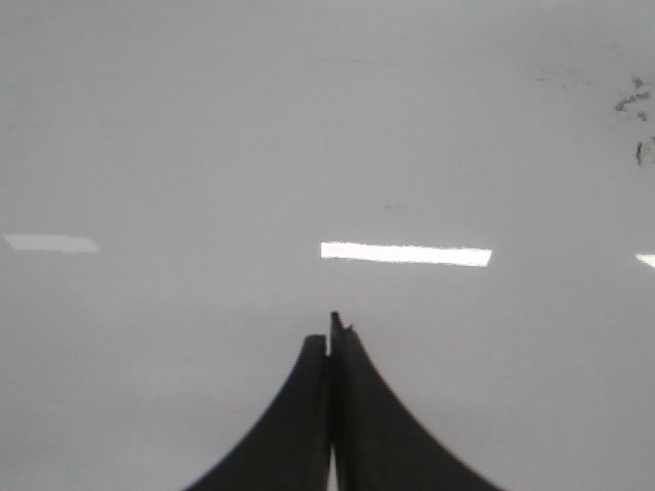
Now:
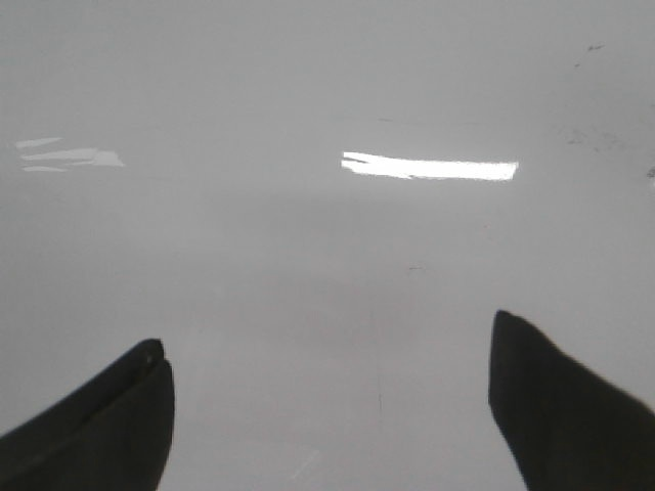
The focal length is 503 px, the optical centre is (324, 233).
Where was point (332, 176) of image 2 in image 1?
[305, 116]
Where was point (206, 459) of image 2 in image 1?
[160, 430]
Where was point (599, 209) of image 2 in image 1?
[572, 141]
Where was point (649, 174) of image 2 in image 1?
[616, 108]
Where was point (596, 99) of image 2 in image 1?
[559, 40]
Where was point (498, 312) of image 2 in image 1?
hidden
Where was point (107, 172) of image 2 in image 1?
[74, 117]
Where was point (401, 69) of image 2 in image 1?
[373, 15]
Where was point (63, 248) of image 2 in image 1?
[19, 195]
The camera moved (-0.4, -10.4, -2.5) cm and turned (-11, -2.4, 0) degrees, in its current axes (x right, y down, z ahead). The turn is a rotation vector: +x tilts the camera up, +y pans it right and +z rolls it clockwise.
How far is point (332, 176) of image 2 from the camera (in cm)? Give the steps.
Match in image 1: (305, 116)
Lens distortion: small
Without the rotation = (305, 116) rotated by (11, 2.4, 0) degrees = (326, 8)
Parallax in y = 8 - 176 = -168 px
Pixels from centre = 8 - 233 = -225 px
Depth = (focal length * move down - pixels from centre * move ahead) / parallax = (503 * (-10.4) - (-225) * (-2.5)) / (-168) = (-5231.2 - 562.5) / (-168) = -5793.7 / (-168) = 34.5 cm
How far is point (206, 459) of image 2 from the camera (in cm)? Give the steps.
Match in image 1: (160, 430)
Lens distortion: small
Without the rotation = (160, 430) rotated by (11, 2.4, 0) degrees = (191, 324)
Parallax in y = 324 - 459 = -135 px
Pixels from centre = 324 - 233 = 91 px
Depth = (focal length * move down - pixels from centre * move ahead) / parallax = (503 * (-10.4) - 91 * (-2.5)) / (-135) = (-5231.2 - (-227.5)) / (-135) = -5003.7 / (-135) = 37.1 cm
